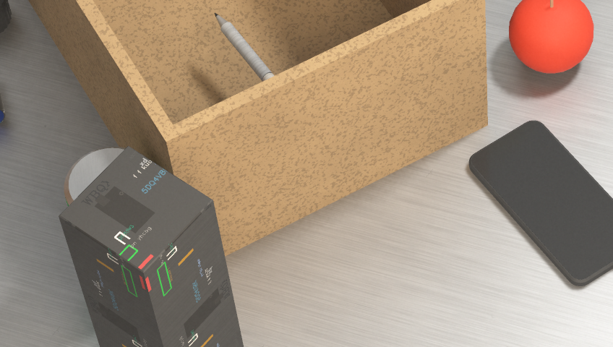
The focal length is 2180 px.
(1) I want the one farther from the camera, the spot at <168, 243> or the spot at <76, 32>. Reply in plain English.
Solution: Farther: the spot at <76, 32>
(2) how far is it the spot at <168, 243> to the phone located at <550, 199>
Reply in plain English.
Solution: 1.2 feet or so.
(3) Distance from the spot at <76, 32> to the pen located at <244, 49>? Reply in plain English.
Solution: roughly 0.4 feet
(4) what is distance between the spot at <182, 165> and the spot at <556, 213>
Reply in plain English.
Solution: My estimate is 1.0 feet.
